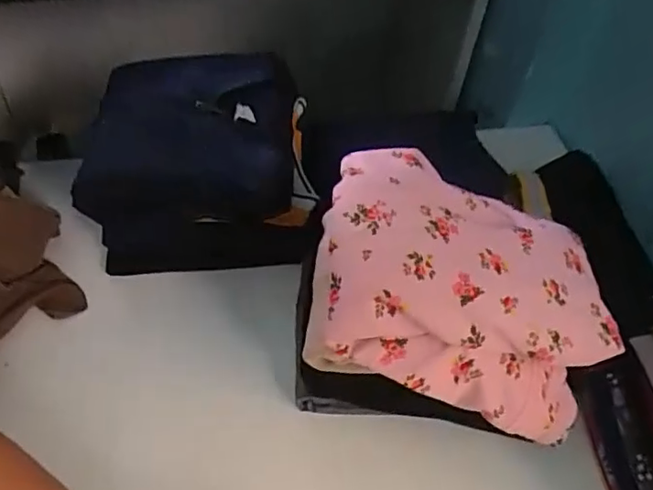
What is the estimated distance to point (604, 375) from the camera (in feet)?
1.84

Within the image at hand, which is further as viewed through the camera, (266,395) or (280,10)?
(280,10)

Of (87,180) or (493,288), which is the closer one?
(493,288)

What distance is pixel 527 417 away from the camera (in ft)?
1.60

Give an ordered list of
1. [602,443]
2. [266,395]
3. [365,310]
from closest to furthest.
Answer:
1. [365,310]
2. [602,443]
3. [266,395]

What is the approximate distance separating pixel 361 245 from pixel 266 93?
0.27 meters

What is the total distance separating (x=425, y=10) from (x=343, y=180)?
49.9 centimetres

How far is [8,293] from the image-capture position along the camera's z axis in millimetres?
604

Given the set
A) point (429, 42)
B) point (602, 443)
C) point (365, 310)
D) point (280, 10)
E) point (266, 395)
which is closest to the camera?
point (365, 310)

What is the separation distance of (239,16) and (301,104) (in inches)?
7.64

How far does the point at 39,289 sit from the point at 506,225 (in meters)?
0.50

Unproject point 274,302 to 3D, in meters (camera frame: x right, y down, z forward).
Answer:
(-0.062, 0.068, 0.672)

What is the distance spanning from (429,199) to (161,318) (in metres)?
0.36

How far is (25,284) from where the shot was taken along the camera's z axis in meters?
0.63

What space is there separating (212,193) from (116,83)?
17.3 cm

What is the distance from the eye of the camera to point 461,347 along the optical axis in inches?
17.91

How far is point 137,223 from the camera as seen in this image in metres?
0.62

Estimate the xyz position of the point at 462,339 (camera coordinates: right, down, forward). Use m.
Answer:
(0.107, 0.074, 0.453)

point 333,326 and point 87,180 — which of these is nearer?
point 333,326

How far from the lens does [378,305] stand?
1.440 ft

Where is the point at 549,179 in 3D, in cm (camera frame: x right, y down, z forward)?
(28.9, -8.4, 74.6)

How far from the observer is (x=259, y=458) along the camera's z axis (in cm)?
63.8

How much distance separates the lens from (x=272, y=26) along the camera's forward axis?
834 mm
